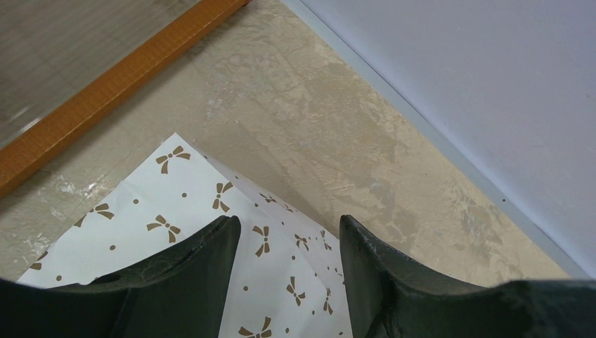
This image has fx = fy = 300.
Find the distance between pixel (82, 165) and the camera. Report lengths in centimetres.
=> Approx. 21.9 cm
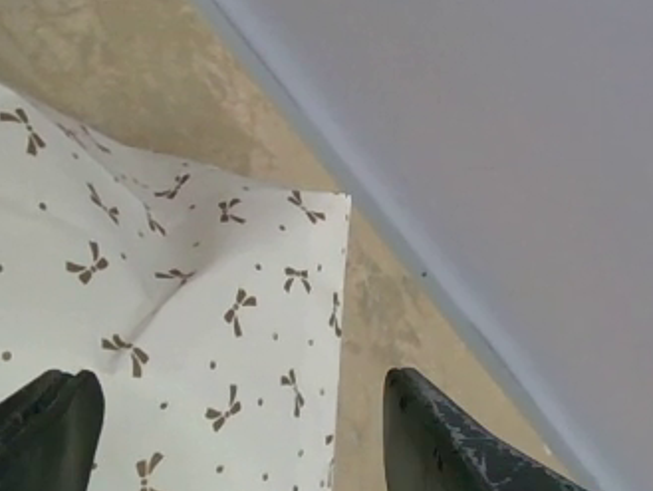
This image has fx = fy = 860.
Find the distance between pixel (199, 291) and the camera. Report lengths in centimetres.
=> Approx. 28.9 cm
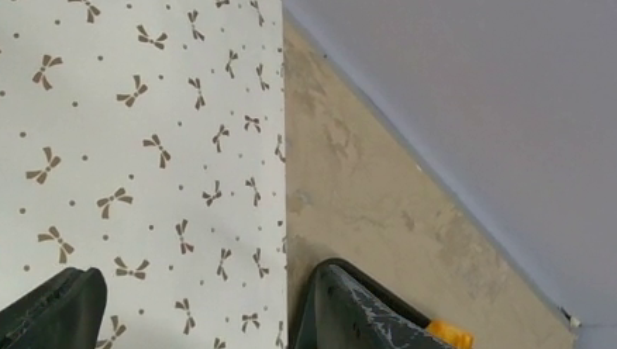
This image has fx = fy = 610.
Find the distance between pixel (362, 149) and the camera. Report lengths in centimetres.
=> Approx. 62.2 cm
